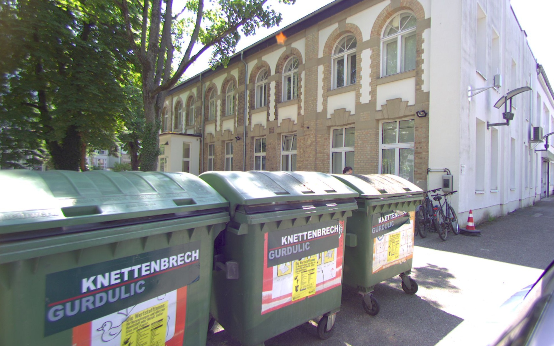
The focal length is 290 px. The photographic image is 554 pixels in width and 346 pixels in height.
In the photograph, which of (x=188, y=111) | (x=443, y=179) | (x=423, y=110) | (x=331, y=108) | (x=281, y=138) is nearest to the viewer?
(x=443, y=179)

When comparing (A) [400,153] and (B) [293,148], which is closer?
(A) [400,153]

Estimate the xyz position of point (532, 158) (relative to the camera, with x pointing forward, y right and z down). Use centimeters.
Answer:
(1748, 1584, -66)

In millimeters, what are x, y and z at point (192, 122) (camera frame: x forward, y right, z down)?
(20896, -5911, -3316)

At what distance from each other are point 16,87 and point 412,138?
16070mm

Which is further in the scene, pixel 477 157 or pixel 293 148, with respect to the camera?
pixel 293 148

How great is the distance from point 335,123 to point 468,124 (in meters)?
4.29

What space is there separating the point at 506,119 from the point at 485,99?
2.83 m

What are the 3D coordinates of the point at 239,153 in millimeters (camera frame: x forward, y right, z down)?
(15537, -1809, -862)

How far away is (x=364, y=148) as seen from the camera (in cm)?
1009

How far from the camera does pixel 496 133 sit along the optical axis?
1105cm

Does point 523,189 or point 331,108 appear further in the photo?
point 523,189

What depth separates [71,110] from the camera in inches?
477

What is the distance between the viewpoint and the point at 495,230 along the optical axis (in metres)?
7.76

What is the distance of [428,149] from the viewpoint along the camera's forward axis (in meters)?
8.48

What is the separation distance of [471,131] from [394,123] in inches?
90.2

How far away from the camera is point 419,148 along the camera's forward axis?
29.0 feet

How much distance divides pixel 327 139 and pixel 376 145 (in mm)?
2085

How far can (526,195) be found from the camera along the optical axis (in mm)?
14351

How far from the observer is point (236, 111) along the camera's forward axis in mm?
16100

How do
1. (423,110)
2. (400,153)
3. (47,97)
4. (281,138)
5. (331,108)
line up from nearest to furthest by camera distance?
(423,110) → (400,153) → (331,108) → (281,138) → (47,97)

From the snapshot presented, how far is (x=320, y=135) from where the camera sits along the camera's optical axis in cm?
1154

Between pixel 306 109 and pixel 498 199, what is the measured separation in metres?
7.94
